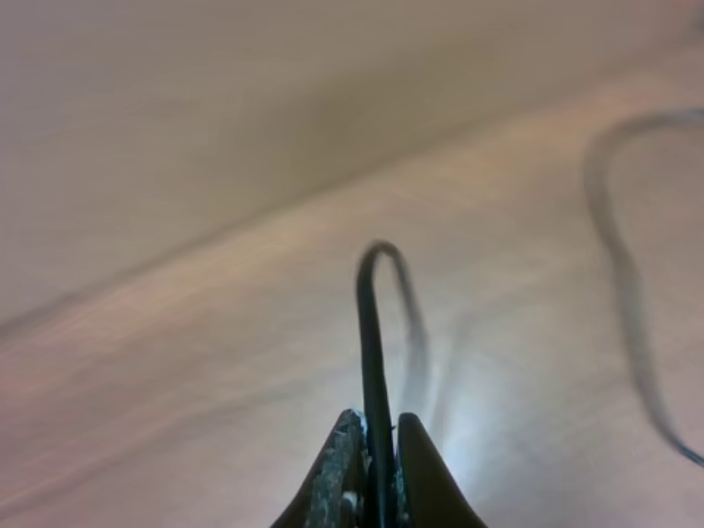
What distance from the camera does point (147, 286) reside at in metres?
0.470

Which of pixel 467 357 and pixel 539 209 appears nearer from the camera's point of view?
pixel 467 357

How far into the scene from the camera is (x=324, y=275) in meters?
0.430

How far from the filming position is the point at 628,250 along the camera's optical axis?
0.373 meters

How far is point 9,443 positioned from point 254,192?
11.75 inches

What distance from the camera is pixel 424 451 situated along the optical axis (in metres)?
0.074

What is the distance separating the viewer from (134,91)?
0.315m

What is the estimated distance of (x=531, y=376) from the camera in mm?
348

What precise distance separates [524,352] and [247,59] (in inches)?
11.37

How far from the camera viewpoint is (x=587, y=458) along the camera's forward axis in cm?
31.5

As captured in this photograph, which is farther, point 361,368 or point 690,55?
point 690,55

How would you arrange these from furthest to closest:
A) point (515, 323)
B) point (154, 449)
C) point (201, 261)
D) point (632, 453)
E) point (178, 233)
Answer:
point (201, 261)
point (178, 233)
point (154, 449)
point (515, 323)
point (632, 453)

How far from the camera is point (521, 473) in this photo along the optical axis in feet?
1.054

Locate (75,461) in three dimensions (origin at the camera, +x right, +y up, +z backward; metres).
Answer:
(-0.225, -0.161, -0.406)

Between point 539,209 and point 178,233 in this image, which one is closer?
point 539,209

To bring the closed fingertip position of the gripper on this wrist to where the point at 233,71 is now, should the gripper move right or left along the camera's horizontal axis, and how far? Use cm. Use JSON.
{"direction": "left", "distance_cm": 8.6}

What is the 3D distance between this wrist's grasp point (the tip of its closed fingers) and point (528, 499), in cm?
27.6

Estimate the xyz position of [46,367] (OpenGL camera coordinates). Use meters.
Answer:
(-0.277, -0.094, -0.456)

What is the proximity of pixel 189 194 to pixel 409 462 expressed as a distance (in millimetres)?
371

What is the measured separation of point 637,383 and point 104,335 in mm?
452

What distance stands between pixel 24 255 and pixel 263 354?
205mm

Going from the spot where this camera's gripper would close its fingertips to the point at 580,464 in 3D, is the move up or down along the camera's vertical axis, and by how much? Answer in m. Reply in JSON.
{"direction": "down", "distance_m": 0.104}

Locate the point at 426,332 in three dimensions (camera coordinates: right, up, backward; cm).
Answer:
(6.1, -5.5, -38.3)

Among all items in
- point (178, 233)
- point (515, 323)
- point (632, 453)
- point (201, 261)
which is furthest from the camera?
point (201, 261)

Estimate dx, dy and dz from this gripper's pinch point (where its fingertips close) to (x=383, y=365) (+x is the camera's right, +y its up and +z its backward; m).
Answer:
(0.018, -0.047, -0.284)

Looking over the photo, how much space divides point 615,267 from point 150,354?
1.325ft

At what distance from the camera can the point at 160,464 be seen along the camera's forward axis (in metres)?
0.388
